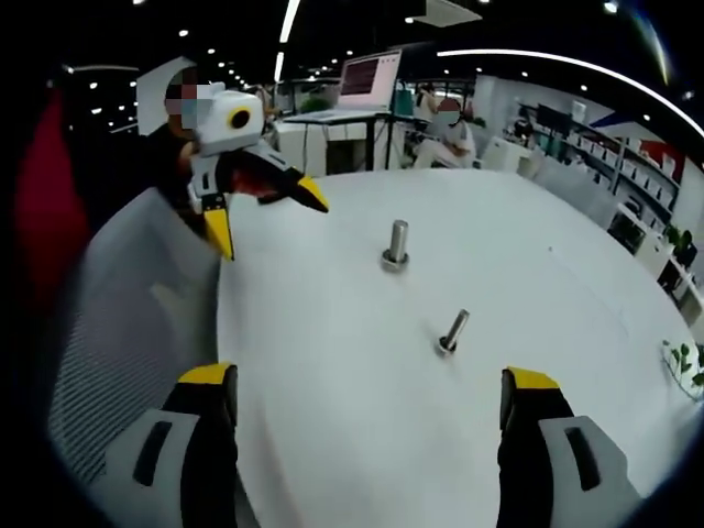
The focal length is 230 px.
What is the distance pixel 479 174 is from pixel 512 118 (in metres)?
3.924

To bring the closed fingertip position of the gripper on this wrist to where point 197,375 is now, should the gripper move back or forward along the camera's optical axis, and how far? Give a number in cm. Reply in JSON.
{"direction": "back", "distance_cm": 5.0}

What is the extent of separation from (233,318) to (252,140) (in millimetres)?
204

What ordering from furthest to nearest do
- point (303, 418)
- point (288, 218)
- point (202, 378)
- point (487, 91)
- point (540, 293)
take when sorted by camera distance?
point (487, 91) > point (288, 218) > point (540, 293) > point (303, 418) > point (202, 378)

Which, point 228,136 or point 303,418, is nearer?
point 303,418

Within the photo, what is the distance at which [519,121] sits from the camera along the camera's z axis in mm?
2757

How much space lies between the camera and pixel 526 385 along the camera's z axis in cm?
7.2

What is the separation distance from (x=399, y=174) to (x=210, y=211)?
0.573 m

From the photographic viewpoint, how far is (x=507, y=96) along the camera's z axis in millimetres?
2777

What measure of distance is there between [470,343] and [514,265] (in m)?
0.192

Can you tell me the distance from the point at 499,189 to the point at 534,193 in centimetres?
21.1

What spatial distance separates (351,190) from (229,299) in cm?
36.8

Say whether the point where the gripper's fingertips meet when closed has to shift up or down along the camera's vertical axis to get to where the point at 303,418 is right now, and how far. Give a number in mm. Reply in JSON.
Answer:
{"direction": "down", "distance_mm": 62}

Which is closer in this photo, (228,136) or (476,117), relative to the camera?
(228,136)

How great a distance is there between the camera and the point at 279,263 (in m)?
0.311

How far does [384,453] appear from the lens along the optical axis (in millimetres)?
139

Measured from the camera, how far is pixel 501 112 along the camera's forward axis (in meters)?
3.021

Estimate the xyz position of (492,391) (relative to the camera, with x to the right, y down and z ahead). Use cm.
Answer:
(12.6, 11.6, 17.5)

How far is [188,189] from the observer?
17.5cm

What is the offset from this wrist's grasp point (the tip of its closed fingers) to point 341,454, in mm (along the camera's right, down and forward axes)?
(-18, 81, 12)

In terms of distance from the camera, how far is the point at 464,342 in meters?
0.220

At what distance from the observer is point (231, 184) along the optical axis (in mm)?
256

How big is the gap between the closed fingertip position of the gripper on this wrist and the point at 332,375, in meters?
0.081

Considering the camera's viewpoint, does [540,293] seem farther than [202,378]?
Yes

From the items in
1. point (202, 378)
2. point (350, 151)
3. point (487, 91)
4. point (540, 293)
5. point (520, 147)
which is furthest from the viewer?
point (487, 91)

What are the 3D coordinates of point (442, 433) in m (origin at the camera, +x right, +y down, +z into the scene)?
(0.068, 0.136, 0.149)

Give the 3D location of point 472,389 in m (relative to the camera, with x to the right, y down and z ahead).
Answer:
(0.104, 0.112, 0.178)
